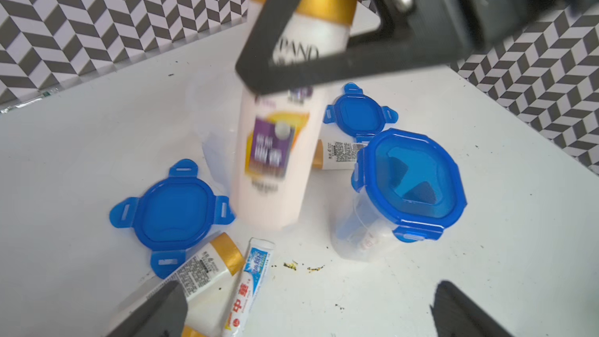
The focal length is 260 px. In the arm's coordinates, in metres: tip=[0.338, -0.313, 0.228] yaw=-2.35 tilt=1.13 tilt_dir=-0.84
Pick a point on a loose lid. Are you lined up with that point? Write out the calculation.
Loose lid: pixel (175, 215)
Going straight down, the gripper lands at: (268, 331)
Offset right in the picture ≈ -0.112 m
Offset up in the picture ≈ 0.099 m
Picture right, in the arm's axes = (cos(yaw), sin(yaw)) = (cos(-2.35), sin(-2.35)) = (-0.703, -0.711)
Picture up, in the arm's axes = (-sin(yaw), cos(yaw)) = (0.711, -0.703)
Move = offset right × picture right + offset up × picture up = -0.112 × (-0.703, -0.711) + 0.099 × (0.711, -0.703) = (0.149, 0.010) m
Goal = tip + move = (0.338, -0.313) + (0.149, 0.010) = (0.487, -0.303) m
Distance to move = √(0.149² + 0.010²) = 0.149 m
Lined up (within 0.02 m)? 0.149 ≥ 0.02, so no
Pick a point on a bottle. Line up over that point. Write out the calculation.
Bottle: pixel (272, 166)
Going straight down, the gripper lands at: (268, 331)
Offset right in the picture ≈ -0.011 m
Offset up in the picture ≈ 0.050 m
Picture right, in the arm's axes = (cos(yaw), sin(yaw)) = (cos(-2.35), sin(-2.35)) = (-0.703, -0.711)
Picture up, in the arm's axes = (-sin(yaw), cos(yaw)) = (0.711, -0.703)
Move = offset right × picture right + offset up × picture up = -0.011 × (-0.703, -0.711) + 0.050 × (0.711, -0.703) = (0.043, -0.027) m
Goal = tip + move = (0.338, -0.313) + (0.043, -0.027) = (0.381, -0.340) m
Distance to move = √(0.043² + (-0.027)²) = 0.051 m
Lined up to begin with (within 0.02 m)? 0.051 ≥ 0.02, so no
